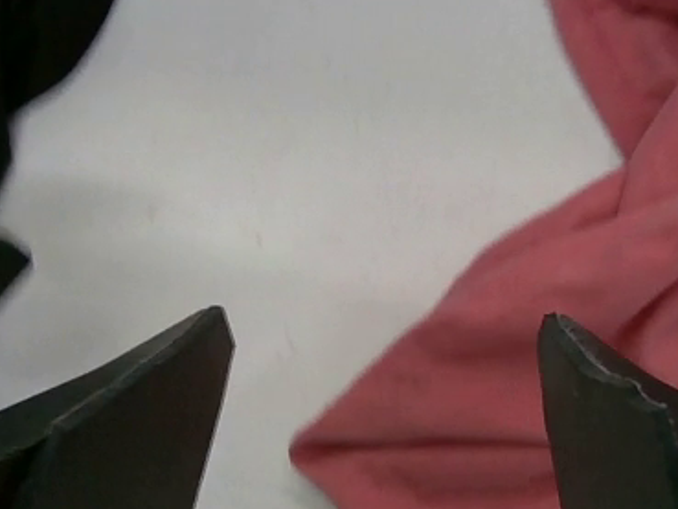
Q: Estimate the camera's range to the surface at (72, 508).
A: ~9 centimetres.
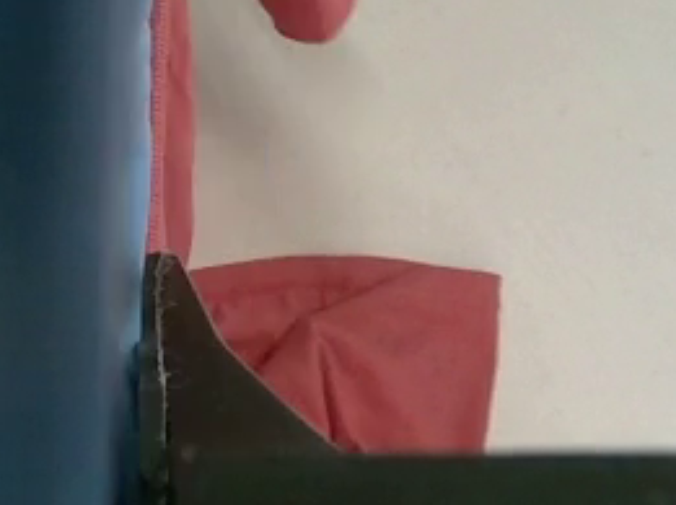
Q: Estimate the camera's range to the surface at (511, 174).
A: ~61 centimetres.
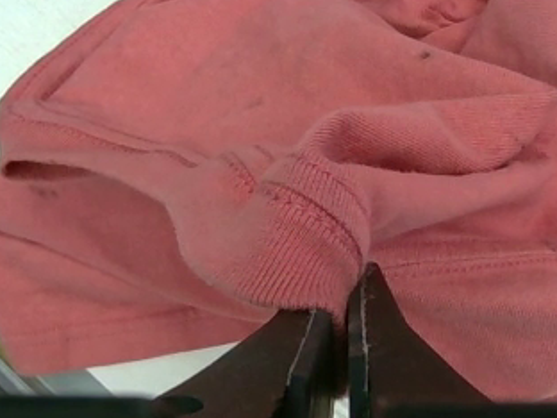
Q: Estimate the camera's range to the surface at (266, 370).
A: ~9 centimetres.
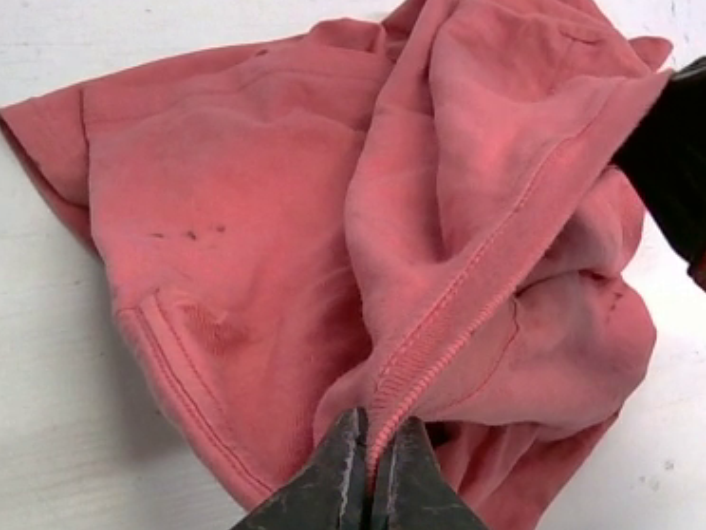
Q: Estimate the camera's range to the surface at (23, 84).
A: ~37 centimetres.
